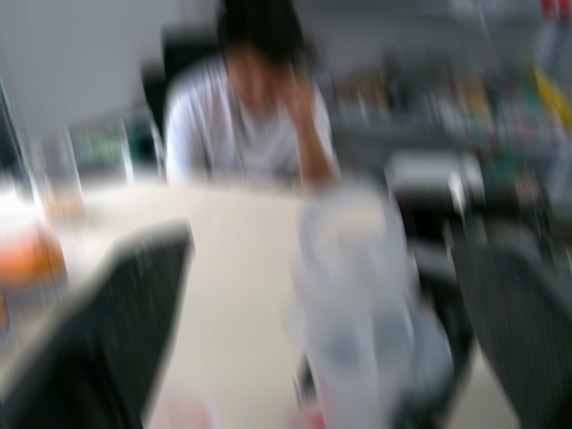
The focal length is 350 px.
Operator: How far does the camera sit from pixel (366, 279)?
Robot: 11 cm
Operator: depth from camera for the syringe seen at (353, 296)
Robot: 12 cm
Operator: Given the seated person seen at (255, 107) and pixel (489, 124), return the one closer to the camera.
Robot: The seated person seen at (255, 107)
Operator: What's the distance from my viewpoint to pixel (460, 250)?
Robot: 9 cm
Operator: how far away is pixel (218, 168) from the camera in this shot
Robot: 102 cm
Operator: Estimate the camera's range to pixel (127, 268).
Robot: 7 cm
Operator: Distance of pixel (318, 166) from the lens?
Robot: 91 cm
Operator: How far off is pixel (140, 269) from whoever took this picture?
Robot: 7 cm
